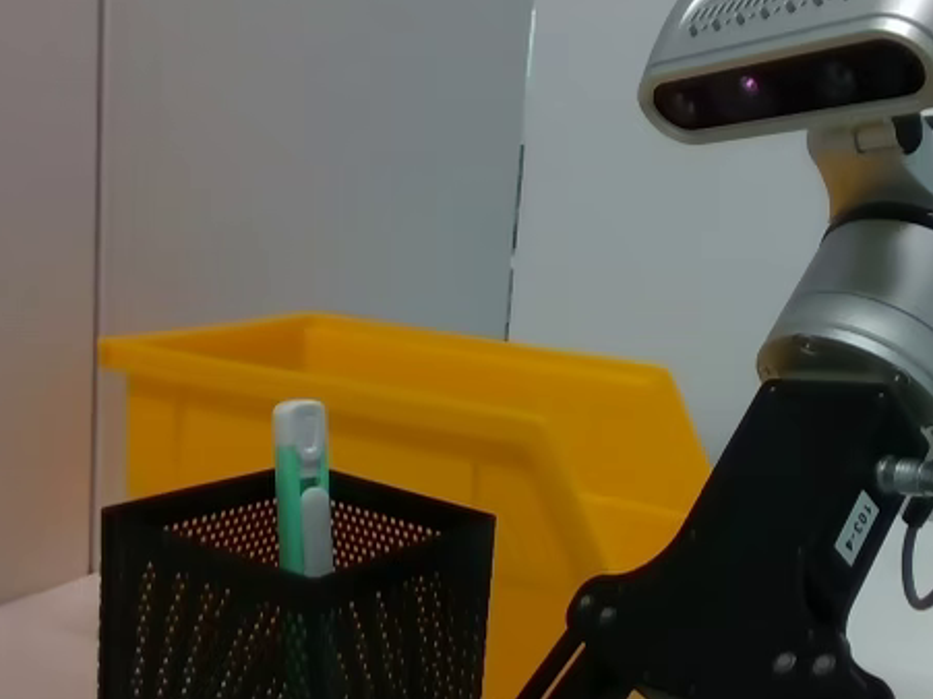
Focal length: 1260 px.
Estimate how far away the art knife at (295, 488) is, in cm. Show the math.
Real size ~ 1.4 cm
Endpoints: (277, 489), (328, 487)
Size in pixels = sqrt((328 - 277)**2 + (489 - 487)**2) = 51 px
Distance from the camera = focal length * real size / size in pixels = 1260 * 1.4 / 51 = 34.6 cm
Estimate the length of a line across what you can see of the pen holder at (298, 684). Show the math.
Real size ~ 9.7 cm
Endpoints: (101, 680), (481, 688)
Size in pixels = sqrt((481 - 101)**2 + (688 - 680)**2) = 380 px
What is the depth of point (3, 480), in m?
0.523
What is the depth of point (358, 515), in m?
0.363
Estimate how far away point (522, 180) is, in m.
0.915
